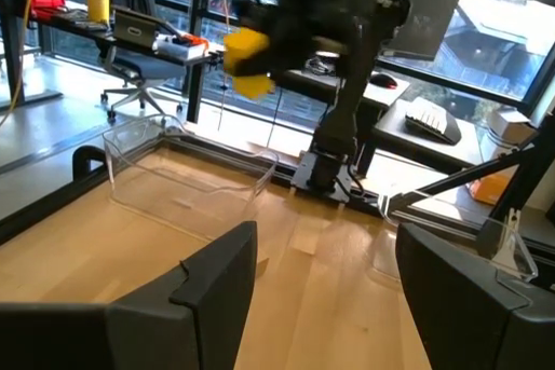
Aligning the claw with the yellow block at (247,41) in the end effector's frame takes 6.1 centimeters left and 6.7 centimeters up.
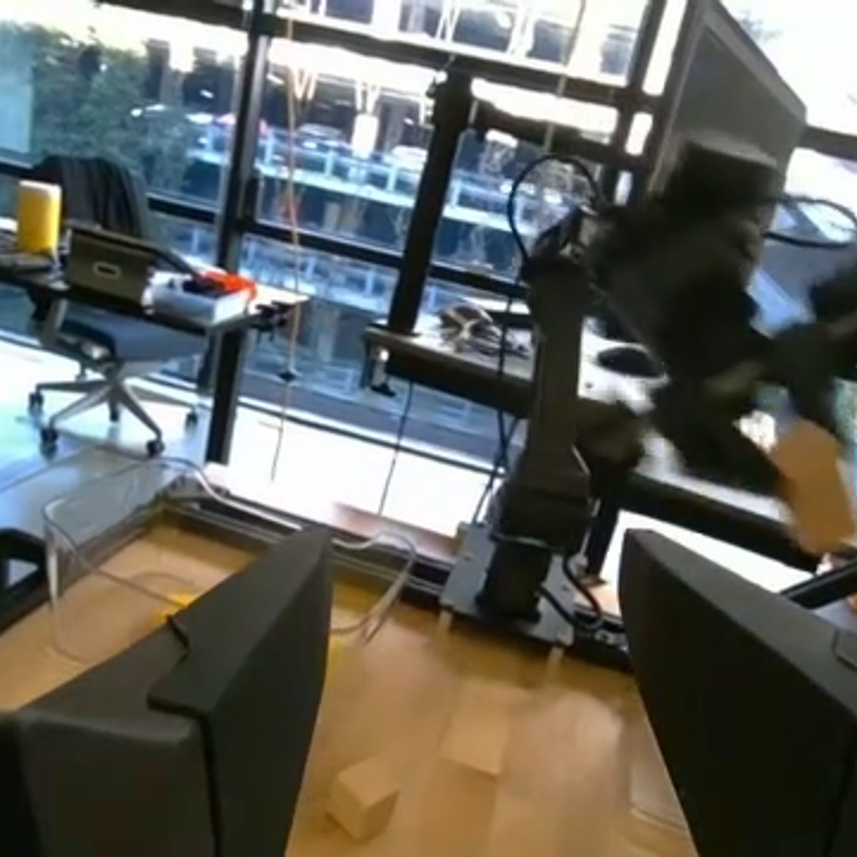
Aligning the claw with the plain tan block at (363,793) in the end effector's frame takes 3.7 centimeters left and 31.7 centimeters down.
